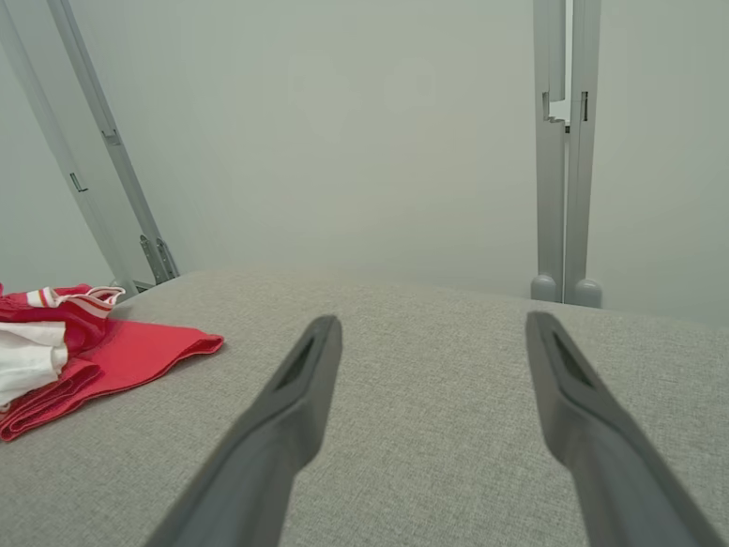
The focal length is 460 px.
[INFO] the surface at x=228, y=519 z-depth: 6.4cm
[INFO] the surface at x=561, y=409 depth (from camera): 8.2cm
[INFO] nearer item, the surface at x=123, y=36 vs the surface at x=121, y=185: the surface at x=123, y=36
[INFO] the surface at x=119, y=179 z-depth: 121.6cm
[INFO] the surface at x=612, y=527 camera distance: 6.1cm
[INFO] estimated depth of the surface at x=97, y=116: 114.2cm
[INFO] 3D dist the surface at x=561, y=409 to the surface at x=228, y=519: 5.8cm
